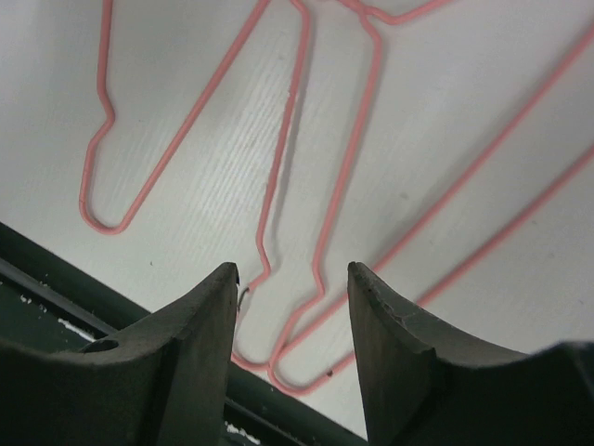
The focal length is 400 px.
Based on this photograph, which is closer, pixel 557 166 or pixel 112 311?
pixel 557 166

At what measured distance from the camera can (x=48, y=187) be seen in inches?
10.53

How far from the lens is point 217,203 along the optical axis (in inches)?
9.71

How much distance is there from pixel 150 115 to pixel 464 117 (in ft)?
0.589

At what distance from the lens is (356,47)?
0.695 ft

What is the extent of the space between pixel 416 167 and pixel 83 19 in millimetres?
214

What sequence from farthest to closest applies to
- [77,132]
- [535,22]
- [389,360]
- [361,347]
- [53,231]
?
[53,231] > [77,132] > [535,22] > [361,347] > [389,360]

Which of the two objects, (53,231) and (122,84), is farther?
(53,231)

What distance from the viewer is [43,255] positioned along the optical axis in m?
0.283

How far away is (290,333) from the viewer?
256mm

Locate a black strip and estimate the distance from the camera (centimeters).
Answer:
(16, 280), 29.3 centimeters

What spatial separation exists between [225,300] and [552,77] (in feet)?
0.629

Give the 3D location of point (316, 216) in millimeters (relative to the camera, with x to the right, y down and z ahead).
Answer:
(11, -4, 236)

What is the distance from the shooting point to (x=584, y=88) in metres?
0.196

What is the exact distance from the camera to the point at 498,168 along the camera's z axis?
21.1cm

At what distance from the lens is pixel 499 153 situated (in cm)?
20.9

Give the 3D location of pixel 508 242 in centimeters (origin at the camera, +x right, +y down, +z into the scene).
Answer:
(11.5, 1.0, 21.8)

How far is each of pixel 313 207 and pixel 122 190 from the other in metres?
0.124

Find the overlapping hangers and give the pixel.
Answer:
(274, 167)
